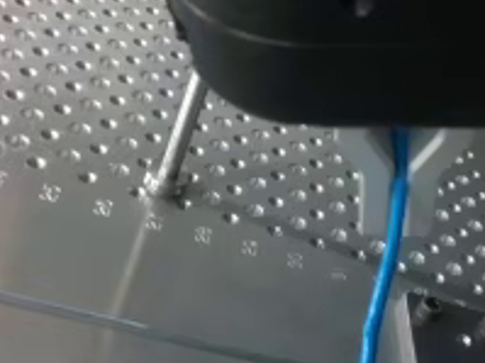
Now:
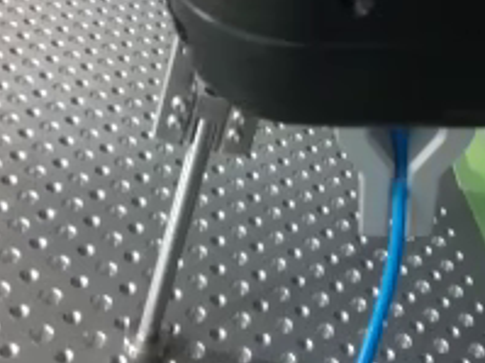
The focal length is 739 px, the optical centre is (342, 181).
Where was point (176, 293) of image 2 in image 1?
[198, 150]
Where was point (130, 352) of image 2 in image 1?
[150, 184]
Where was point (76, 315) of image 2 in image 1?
[103, 148]
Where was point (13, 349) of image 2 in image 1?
[40, 162]
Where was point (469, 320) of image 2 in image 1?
[478, 226]
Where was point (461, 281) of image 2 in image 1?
[475, 195]
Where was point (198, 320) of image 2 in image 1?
[217, 175]
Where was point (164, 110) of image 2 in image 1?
out of view
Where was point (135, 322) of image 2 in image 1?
[157, 165]
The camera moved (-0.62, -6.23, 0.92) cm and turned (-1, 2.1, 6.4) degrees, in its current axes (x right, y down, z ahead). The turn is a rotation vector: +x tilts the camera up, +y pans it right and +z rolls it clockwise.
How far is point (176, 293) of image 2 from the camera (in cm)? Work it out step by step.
Same point in image 1: (198, 150)
Lens distortion: small
With the camera's turn undone = (198, 150) rotated by (1, -2.1, -6.4) degrees = (166, 155)
Shift in y = 155 - 293 = -138 px
Pixels from centre = 155 - 181 = -26 px
Depth = (focal length * move down - pixels from centre * move ahead) / shift = (739 * (-6.23) - (-26) * 0.92) / (-138) = (-4603.97 - (-23.92)) / (-138) = -4580.05 / (-138) = 33.2 cm
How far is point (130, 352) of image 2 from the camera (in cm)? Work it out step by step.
Same point in image 1: (150, 184)
Lens distortion: small
With the camera's turn undone = (150, 184) rotated by (1, -2.1, -6.4) degrees = (122, 194)
Shift in y = 194 - 352 = -158 px
Pixels from centre = 194 - 181 = 13 px
Depth = (focal length * move down - pixels from centre * move ahead) / shift = (739 * (-6.23) - 13 * 0.92) / (-158) = (-4603.97 - 11.96) / (-158) = -4615.93 / (-158) = 29.2 cm
